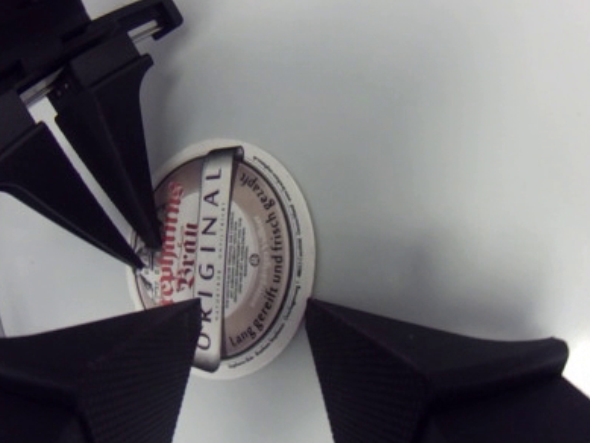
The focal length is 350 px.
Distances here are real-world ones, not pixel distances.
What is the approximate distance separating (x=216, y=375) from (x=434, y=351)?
9.7 centimetres

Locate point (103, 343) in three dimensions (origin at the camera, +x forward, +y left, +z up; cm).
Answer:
(6.6, 4.2, -2.8)

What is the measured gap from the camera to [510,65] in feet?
0.325

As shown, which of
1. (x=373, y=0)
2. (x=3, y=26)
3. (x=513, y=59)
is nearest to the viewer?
(x=3, y=26)

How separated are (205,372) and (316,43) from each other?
150mm

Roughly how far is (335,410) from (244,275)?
6.2cm

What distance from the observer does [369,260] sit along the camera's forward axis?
0.116 m

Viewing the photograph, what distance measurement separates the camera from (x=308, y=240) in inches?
4.93

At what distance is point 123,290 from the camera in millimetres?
165

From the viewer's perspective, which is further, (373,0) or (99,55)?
(373,0)

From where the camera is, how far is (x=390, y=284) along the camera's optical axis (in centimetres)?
11.2

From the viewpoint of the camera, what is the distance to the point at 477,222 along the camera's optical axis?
10.2 centimetres

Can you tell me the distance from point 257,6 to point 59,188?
127 mm

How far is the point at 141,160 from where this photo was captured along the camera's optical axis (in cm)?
12.5

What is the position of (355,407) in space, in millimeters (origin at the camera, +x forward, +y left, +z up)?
(91, -19, -55)

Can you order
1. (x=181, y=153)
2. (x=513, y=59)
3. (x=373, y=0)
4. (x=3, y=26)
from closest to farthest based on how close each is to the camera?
(x=3, y=26) → (x=513, y=59) → (x=373, y=0) → (x=181, y=153)

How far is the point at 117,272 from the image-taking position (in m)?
0.168

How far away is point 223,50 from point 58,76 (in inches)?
3.22

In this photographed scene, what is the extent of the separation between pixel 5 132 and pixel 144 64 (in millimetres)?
59

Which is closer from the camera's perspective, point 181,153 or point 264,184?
point 264,184

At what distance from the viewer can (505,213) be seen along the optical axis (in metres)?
0.098

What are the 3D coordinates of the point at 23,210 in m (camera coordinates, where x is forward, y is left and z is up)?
(0.236, 0.238, 0.009)
